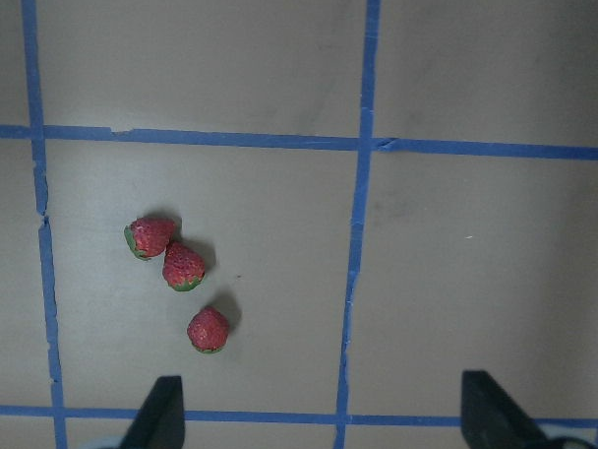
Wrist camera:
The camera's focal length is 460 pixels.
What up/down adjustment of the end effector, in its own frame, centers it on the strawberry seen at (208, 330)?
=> It's 4.6 centimetres down.
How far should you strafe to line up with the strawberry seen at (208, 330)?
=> My estimate is 7.2 centimetres to the left.
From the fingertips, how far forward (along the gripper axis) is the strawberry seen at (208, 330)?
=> 18.3 centimetres in the pointing direction.
